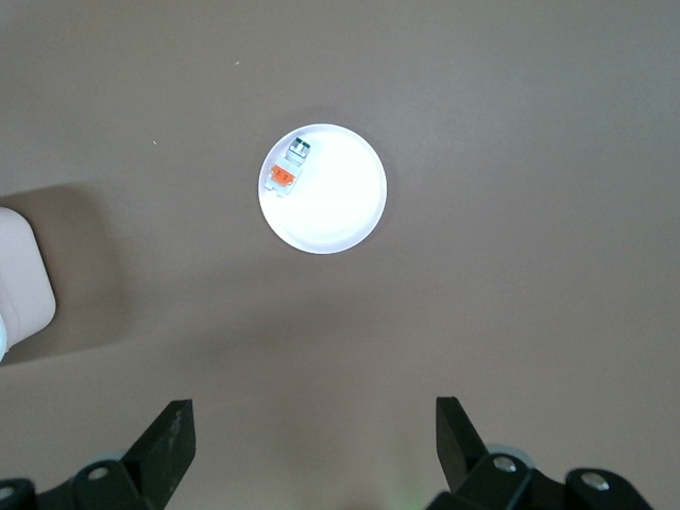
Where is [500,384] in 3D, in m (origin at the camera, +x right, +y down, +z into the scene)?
(0.251, 0.201, 0.646)

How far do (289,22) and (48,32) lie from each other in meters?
0.343

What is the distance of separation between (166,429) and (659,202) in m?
0.711

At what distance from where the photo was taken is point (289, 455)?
0.674 meters

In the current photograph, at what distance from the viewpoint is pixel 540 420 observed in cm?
65.5

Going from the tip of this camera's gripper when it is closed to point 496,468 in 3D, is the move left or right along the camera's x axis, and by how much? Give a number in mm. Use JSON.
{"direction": "right", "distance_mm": 50}

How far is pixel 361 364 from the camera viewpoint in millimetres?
646

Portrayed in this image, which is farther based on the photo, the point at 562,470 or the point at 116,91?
the point at 562,470

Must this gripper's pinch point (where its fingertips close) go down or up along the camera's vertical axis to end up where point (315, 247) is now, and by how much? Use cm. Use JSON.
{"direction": "up", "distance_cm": 7.4}

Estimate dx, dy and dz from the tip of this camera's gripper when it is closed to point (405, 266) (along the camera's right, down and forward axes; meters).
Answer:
(0.106, -0.046, 0.456)

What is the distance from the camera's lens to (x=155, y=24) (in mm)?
573

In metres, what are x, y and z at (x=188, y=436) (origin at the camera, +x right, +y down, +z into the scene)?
(-0.056, 0.065, 0.149)

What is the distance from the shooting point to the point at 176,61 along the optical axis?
0.581 metres

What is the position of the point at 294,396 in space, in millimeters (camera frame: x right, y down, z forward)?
(-76, 225, 658)

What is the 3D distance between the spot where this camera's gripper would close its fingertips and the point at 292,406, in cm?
53.3

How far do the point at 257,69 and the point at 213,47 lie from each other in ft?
0.228

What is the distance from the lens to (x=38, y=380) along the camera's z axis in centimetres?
66.5

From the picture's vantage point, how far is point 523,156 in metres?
0.590

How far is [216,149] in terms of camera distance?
600 mm

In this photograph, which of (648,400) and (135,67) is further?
(648,400)

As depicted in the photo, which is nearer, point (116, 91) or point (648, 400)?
point (116, 91)

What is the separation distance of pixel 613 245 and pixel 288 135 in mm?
505

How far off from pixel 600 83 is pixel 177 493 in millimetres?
917

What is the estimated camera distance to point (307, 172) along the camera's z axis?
0.601 meters

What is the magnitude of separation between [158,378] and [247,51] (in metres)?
0.519
